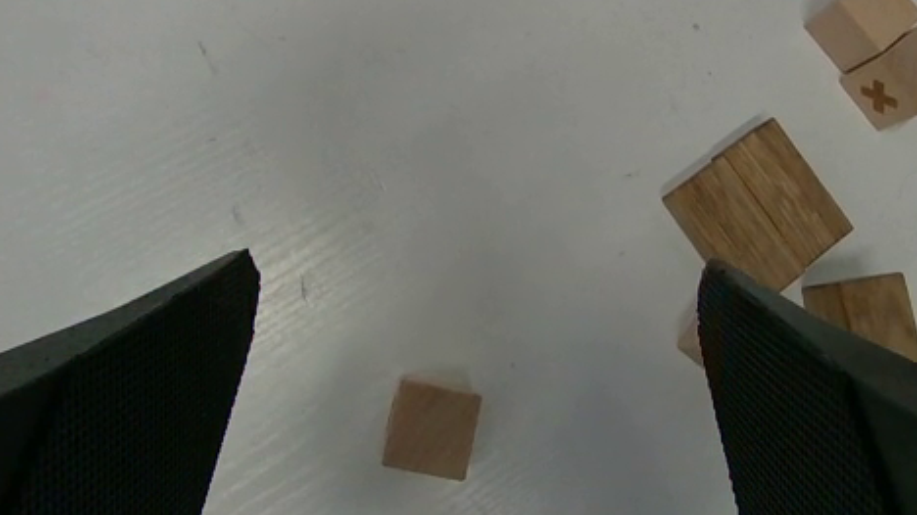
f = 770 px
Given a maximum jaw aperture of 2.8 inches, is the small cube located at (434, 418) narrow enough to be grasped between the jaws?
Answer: Yes.
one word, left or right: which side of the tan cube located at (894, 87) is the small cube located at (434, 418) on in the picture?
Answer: Left.
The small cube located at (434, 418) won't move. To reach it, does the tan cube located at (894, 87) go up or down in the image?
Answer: Down.
